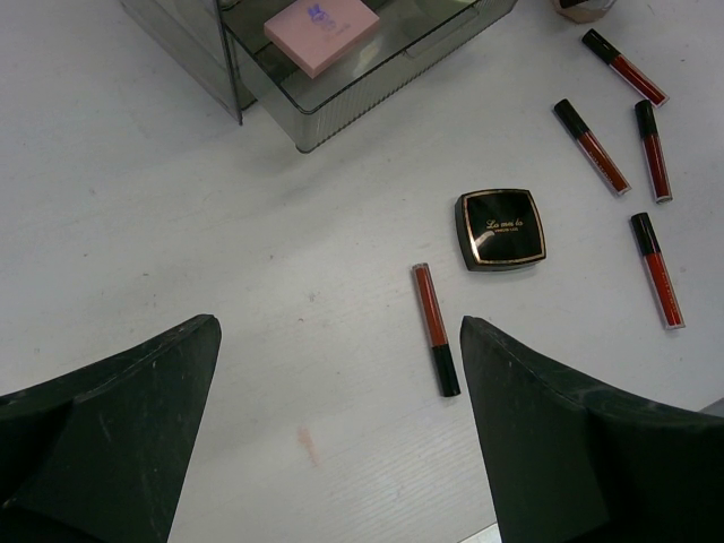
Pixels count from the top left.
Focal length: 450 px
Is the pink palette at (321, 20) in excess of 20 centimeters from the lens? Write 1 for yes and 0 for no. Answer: 1
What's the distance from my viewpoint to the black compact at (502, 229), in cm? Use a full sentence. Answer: Relative to the camera, the black compact at (502, 229) sits at a depth of 36.0 centimeters.
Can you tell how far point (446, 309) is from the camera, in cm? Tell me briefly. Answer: Looking through the camera, point (446, 309) is about 35.6 centimeters away.
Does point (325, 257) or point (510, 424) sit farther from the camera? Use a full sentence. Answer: Of point (325, 257) and point (510, 424), the more distant from the viewpoint is point (325, 257).
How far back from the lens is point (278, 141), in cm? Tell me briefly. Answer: The distance from the camera to point (278, 141) is 37.8 centimeters.
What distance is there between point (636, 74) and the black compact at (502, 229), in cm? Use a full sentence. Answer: distance from point (636, 74) to the black compact at (502, 229) is roughly 23.7 centimeters
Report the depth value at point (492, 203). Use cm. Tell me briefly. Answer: The camera's distance to point (492, 203) comes out to 36.5 centimeters.
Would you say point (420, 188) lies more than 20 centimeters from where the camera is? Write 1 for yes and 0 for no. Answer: 1
